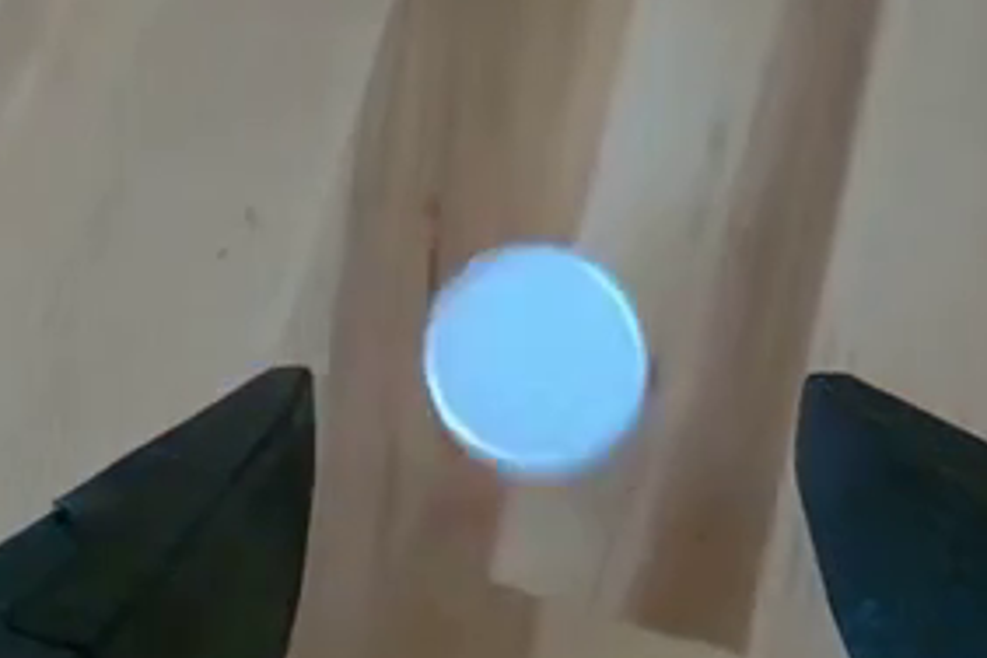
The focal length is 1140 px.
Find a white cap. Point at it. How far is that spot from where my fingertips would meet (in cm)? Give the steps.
Where the fingertips would meet: at (581, 428), depth ≈ 11.0 cm
White cap: at (533, 348), depth ≈ 13.3 cm
Ahead = object depth - fingertip depth = 13.3 - 11.0 = 2.3 cm
Right of the fingertips ≈ -0.3 cm
Down from the fingertips ≈ -0.5 cm
Total distance = sqrt(ahead^2 + right^2 + down^2) = sqrt(2.3^2 + (-0.3)^2 + (-0.5)^2) = 2.4 cm
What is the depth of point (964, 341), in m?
0.195
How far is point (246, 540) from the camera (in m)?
0.081
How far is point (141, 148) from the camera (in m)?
0.203
